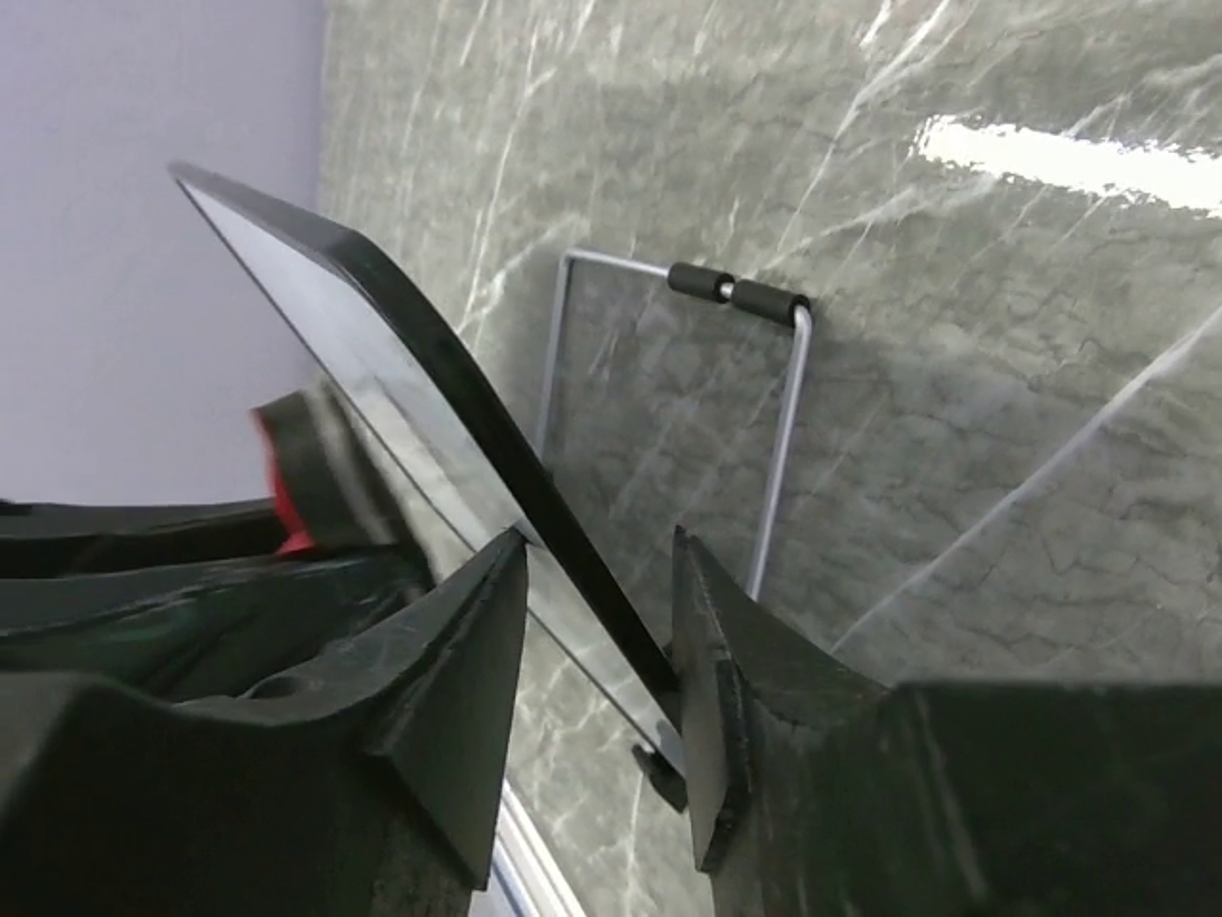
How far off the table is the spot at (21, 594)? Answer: It's 194mm up.
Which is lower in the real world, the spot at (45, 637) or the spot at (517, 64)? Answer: It's the spot at (517, 64).
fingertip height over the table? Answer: The tips are 99mm up.
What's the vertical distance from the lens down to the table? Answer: It's 178mm up.
